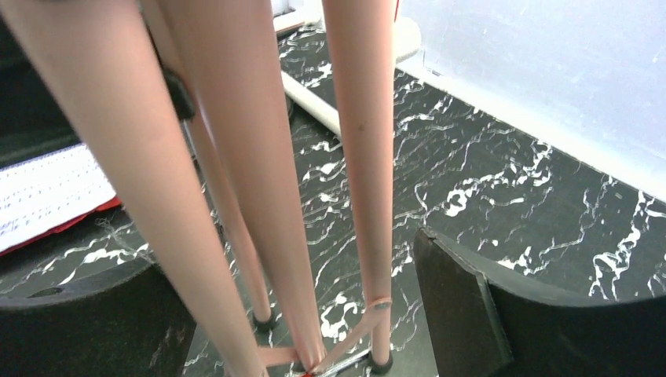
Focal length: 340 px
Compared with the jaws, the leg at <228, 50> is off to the left.
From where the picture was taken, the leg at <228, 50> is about 6.4 centimeters away.
